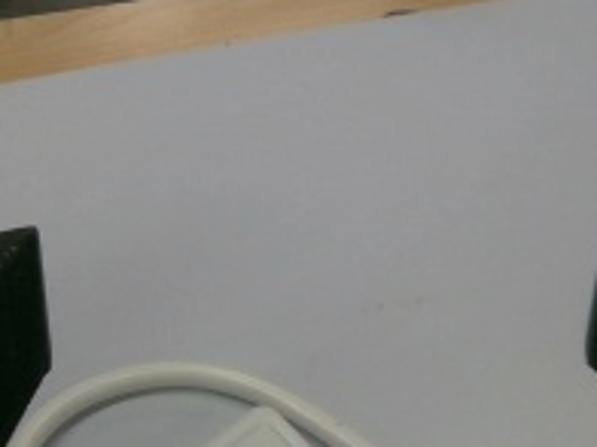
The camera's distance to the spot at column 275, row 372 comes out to 199 mm.
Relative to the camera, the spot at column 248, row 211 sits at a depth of 249 mm.
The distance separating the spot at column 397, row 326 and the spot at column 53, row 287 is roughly 113 mm.
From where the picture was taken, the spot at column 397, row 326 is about 219 mm away.
